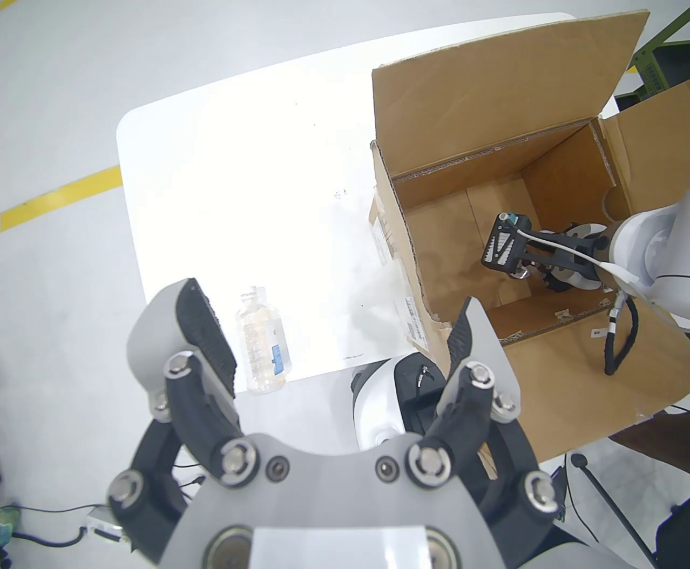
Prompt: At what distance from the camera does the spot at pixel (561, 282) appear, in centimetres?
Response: 33.7 cm.

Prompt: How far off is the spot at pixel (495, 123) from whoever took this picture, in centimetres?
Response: 28.7 cm.

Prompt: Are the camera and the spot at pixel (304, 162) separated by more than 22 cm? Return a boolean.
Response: True

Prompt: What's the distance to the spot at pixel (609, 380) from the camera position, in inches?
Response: 10.6 in.

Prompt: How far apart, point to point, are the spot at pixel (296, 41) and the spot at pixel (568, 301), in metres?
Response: 1.439 m.

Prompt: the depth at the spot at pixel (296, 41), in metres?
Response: 1.100 m.

